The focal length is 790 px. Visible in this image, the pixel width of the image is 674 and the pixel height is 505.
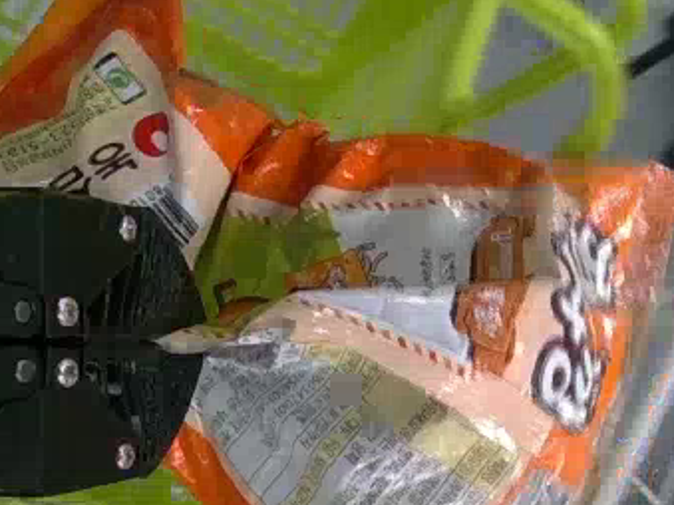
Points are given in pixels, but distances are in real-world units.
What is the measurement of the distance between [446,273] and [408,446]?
50 millimetres

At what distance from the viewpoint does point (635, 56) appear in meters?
1.856

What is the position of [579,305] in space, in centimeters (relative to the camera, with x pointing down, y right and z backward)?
(1.2, 5.4, -17.0)

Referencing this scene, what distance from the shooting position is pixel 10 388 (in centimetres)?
12.8

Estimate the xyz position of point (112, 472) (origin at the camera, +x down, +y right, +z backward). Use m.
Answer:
(0.040, -0.040, -0.147)

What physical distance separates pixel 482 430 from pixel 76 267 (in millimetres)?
80

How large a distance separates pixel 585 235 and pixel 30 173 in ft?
0.436

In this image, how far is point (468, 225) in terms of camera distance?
18.8 cm

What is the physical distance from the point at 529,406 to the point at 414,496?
0.102ft

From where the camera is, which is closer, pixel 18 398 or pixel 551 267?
pixel 18 398

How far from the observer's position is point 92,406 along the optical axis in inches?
5.69

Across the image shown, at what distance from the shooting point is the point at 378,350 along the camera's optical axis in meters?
0.151

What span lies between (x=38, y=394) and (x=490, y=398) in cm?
8.1

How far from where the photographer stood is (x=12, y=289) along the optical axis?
0.433 ft

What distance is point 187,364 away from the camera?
165 millimetres

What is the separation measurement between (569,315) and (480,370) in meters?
0.028

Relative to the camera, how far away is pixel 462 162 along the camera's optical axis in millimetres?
197

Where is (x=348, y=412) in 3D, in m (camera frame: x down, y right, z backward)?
(0.031, 0.002, -0.151)

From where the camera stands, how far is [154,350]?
0.159 m
